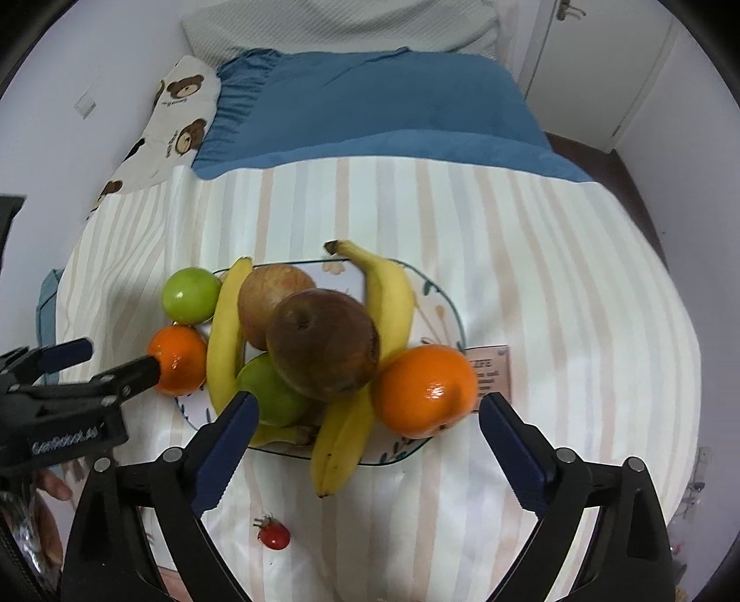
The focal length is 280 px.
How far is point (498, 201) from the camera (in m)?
0.237
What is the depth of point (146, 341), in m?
0.226
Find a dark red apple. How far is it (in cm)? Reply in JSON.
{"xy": [323, 343], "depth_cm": 13.9}
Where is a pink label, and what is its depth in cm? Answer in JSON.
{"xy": [490, 370], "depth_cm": 19.1}
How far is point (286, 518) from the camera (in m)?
0.193
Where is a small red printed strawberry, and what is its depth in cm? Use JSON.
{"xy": [272, 534], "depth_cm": 18.1}
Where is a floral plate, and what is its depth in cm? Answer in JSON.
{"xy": [444, 306], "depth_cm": 20.2}
